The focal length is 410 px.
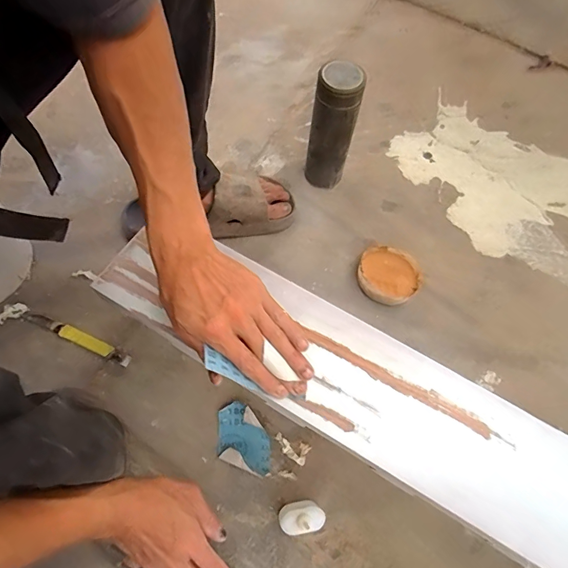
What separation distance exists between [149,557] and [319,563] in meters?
0.206

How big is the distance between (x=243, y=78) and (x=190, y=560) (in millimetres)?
863

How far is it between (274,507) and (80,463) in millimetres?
285

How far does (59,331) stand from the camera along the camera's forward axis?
598 mm

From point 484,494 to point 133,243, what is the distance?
436 millimetres

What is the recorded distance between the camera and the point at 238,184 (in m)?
0.656

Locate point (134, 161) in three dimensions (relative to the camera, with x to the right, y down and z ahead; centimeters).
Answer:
(-13.1, -10.7, 35.8)

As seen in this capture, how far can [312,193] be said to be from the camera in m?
0.747

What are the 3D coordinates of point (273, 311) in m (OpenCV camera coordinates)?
(-0.011, 0.027, 0.399)

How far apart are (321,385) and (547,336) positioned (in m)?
0.432

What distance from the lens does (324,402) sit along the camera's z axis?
1.315 feet

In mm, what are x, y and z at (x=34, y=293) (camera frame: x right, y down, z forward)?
(-378, 15, 622)

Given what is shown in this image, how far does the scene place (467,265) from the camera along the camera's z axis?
685mm

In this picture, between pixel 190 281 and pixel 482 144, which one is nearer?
pixel 190 281

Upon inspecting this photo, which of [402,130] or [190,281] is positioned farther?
[402,130]

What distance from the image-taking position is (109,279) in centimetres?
45.1

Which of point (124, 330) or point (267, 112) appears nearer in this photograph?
point (124, 330)

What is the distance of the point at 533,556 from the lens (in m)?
0.345

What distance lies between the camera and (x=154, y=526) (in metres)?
0.427

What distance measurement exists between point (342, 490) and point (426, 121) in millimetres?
702

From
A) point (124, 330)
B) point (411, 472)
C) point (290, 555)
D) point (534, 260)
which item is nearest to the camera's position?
point (411, 472)

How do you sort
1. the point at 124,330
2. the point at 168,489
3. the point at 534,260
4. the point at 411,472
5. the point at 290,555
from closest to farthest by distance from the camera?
the point at 411,472 → the point at 168,489 → the point at 290,555 → the point at 124,330 → the point at 534,260

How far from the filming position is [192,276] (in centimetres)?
37.7
